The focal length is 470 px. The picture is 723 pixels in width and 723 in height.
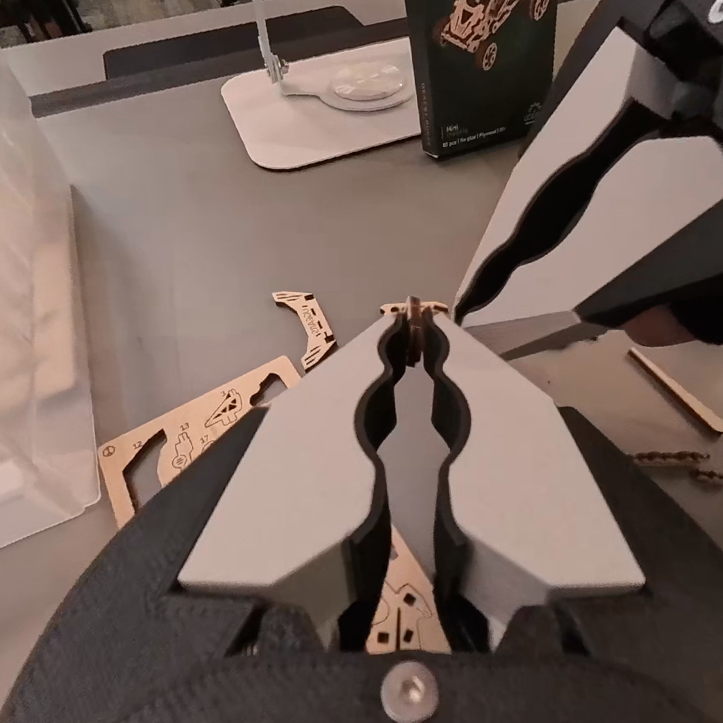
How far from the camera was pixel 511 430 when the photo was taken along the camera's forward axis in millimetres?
86

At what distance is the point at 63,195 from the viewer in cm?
33.2

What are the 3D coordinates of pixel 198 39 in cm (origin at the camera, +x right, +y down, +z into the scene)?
(-16.4, -33.4, 51.6)

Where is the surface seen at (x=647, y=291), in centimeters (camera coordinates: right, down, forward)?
(5.9, -1.4, 9.1)

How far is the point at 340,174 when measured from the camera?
338 mm

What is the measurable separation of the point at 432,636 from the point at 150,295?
230 millimetres

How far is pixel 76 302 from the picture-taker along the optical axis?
0.28m

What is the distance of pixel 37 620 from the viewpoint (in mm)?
185

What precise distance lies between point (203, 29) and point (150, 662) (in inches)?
24.67

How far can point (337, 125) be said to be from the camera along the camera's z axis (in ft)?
1.22

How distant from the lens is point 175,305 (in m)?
0.28

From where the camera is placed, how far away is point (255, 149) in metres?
0.36

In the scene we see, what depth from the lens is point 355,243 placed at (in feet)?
0.96

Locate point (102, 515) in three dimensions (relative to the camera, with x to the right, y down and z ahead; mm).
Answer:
(-104, 63, 206)
